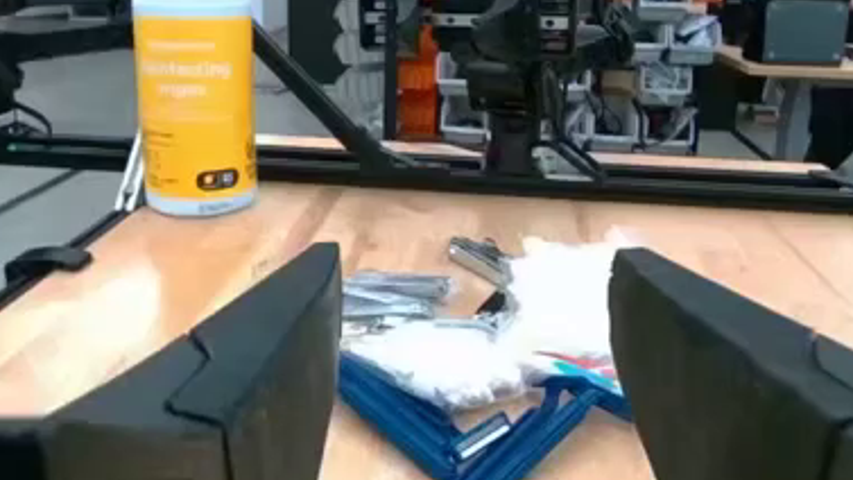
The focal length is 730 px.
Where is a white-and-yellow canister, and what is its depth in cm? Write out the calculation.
Position in the image: (193, 10)
Endpoints: (138, 99), (251, 96)
Span in the image = sqrt((251 - 138)^2 + (99 - 96)^2) = 113 px
Actual span: about 10.3 cm
Distance = focal length * actual span / span in the image = 730 * 10.3 / 113 = 66.5 cm
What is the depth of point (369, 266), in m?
0.598
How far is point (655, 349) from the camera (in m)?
0.088
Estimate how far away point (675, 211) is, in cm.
73.5
